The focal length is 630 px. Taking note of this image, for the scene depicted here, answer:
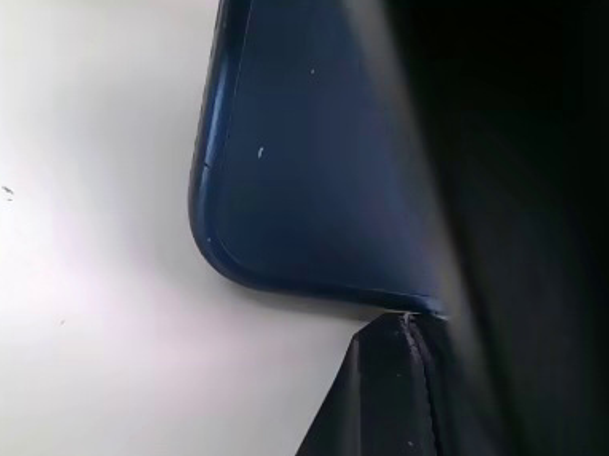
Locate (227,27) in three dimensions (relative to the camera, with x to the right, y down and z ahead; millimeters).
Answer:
(-12, -32, 104)

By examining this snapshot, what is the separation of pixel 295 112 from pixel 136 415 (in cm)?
5.3

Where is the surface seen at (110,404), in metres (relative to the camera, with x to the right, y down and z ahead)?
(-0.029, 0.027, 0.095)

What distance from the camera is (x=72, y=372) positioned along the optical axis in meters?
0.097

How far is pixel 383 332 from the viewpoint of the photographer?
7.9cm

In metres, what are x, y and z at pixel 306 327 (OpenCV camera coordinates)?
(0.001, 0.017, 0.106)

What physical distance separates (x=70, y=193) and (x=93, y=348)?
1.18 inches

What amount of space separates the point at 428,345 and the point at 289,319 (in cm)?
3.6

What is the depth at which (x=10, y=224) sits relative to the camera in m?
0.109

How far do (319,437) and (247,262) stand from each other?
0.110 feet

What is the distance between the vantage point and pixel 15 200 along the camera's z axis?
111 millimetres

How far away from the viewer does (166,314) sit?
105mm

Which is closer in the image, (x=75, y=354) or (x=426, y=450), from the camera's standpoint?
(x=426, y=450)

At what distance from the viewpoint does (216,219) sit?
94 millimetres

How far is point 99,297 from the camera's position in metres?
0.104

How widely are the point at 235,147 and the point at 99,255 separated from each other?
32mm

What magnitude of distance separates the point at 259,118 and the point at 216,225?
0.060 ft

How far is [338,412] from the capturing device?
0.222 ft

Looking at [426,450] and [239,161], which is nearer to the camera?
[426,450]

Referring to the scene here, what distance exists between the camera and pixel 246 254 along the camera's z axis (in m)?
0.093
